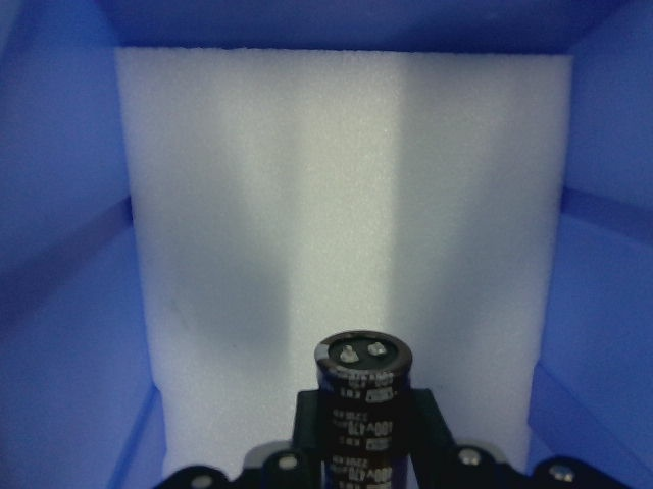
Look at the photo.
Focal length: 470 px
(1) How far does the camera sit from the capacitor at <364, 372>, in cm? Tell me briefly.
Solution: Roughly 13.7 centimeters.
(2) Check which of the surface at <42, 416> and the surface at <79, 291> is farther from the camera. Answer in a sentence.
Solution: It's the surface at <79, 291>.
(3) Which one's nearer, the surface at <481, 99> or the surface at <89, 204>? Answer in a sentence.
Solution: The surface at <89, 204> is closest.
